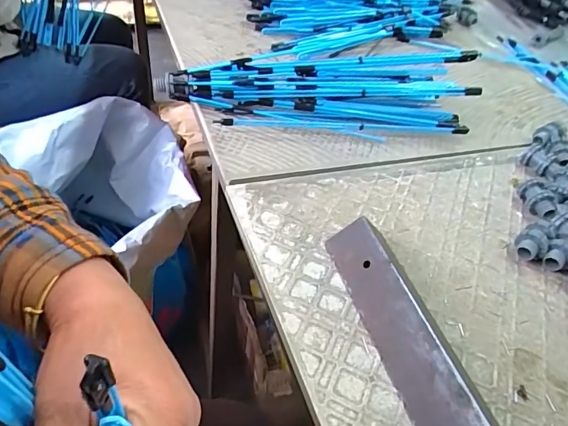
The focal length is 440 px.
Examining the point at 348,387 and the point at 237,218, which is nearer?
the point at 348,387

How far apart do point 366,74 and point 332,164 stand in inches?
4.33

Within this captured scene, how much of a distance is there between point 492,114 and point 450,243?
244 millimetres

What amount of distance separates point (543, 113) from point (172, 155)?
0.67 meters

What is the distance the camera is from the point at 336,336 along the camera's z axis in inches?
11.29

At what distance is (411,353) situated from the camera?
10.52 inches

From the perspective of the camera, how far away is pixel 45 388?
18.8 centimetres

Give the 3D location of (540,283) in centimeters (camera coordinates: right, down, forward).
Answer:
(19.9, 5.5, 34.3)

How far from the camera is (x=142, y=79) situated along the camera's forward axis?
95.6cm

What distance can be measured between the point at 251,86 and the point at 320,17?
0.24 m

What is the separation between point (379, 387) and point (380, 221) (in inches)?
5.65

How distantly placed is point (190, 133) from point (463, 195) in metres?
1.14

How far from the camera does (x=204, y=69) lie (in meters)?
0.43

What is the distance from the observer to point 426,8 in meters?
0.65

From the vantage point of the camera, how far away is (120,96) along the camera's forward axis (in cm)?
92.9

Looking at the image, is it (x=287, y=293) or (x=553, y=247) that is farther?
(x=553, y=247)

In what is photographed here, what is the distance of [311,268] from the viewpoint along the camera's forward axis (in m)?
0.32

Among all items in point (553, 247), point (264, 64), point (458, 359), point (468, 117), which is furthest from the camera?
point (468, 117)

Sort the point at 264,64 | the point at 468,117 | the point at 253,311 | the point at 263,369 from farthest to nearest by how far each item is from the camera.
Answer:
the point at 253,311 > the point at 263,369 > the point at 468,117 > the point at 264,64

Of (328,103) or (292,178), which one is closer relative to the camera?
(292,178)

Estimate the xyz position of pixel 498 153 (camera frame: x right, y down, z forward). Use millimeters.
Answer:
(227, -64, 470)

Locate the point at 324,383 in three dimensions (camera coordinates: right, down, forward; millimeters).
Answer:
(24, 101, 262)

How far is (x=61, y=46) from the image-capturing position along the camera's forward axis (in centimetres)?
87.5
